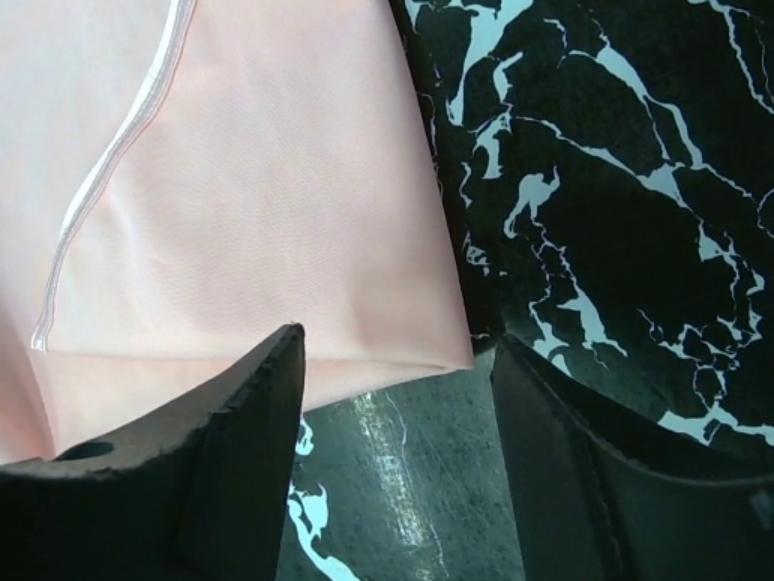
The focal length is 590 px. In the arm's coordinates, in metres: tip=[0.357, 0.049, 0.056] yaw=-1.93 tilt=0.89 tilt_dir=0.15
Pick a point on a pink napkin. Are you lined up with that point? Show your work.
Pink napkin: pixel (201, 170)
Going straight down, the gripper lands at: (441, 326)
Gap right in the image ≈ -0.103 m
Gap up in the image ≈ 0.049 m
Image right, in the arm's axes = (cos(yaw), sin(yaw)) = (cos(-1.93), sin(-1.93)) = (-0.352, -0.936)
Image up, in the arm's axes = (-sin(yaw), cos(yaw)) = (0.936, -0.352)
Move = gap right * image right + gap up * image up = -0.103 * (-0.352, -0.936) + 0.049 * (0.936, -0.352) = (0.082, 0.079) m
New position = tip + move = (0.357, 0.049) + (0.082, 0.079) = (0.439, 0.128) m
Distance to move = sqrt(0.082^2 + 0.079^2) = 0.114 m
Lined up (within 0.02 m)? 0.114 >= 0.02, so no
